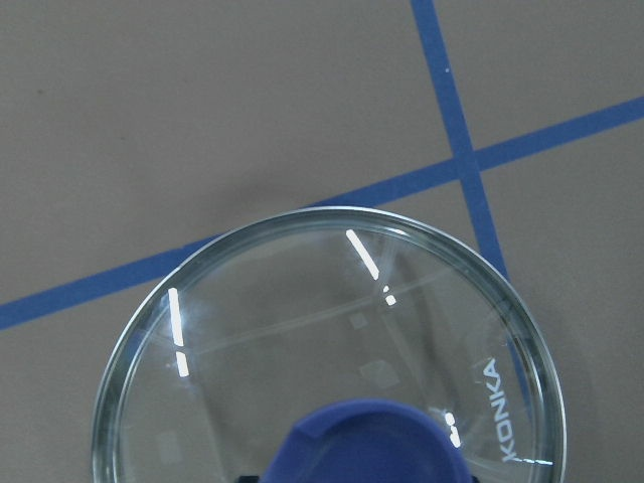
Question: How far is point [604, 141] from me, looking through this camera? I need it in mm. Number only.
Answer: 224

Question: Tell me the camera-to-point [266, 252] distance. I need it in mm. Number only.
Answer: 203

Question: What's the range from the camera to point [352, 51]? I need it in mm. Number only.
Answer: 205

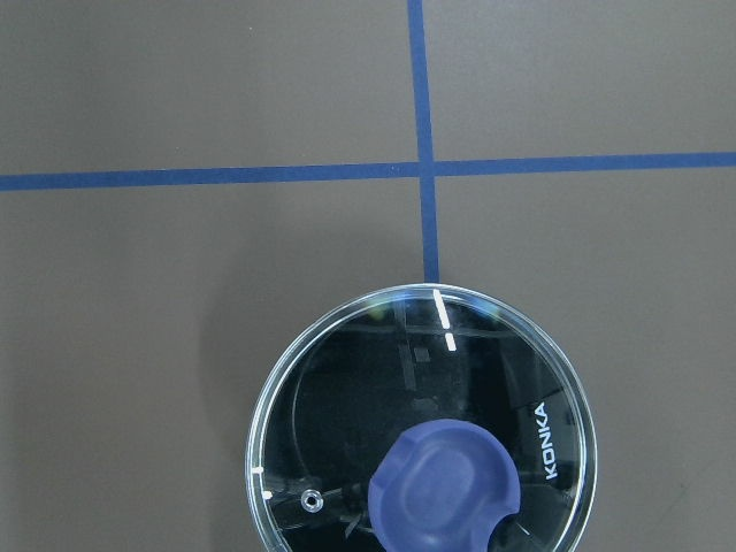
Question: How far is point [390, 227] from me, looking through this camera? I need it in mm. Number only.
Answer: 356

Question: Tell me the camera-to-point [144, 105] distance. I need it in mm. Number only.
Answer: 349

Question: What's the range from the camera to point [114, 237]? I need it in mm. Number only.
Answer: 346

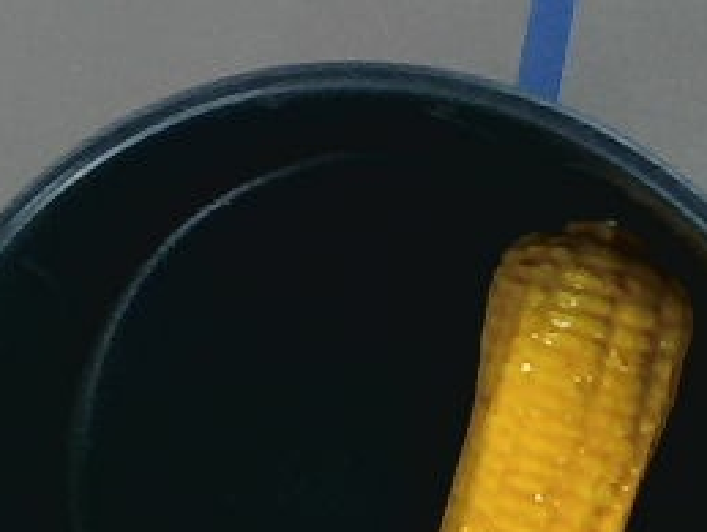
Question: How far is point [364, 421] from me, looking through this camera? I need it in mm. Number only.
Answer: 307

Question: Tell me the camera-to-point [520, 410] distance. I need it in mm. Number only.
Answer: 262

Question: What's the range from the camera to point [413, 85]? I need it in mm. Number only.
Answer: 218

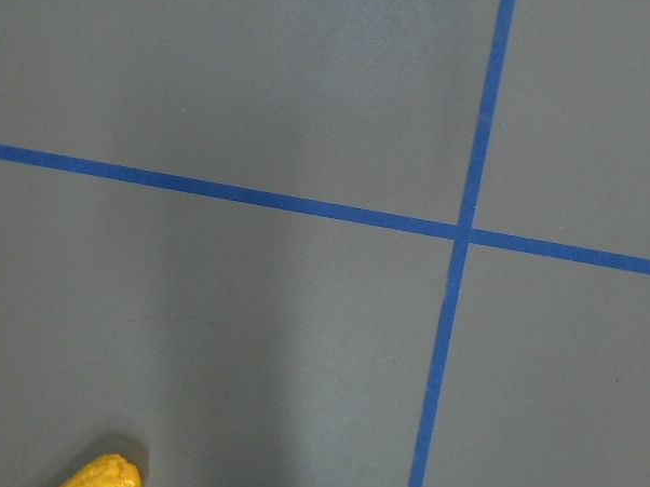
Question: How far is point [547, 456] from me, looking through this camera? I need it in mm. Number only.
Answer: 349

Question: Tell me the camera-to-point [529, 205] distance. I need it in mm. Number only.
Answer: 339

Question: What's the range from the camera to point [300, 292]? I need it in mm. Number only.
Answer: 344

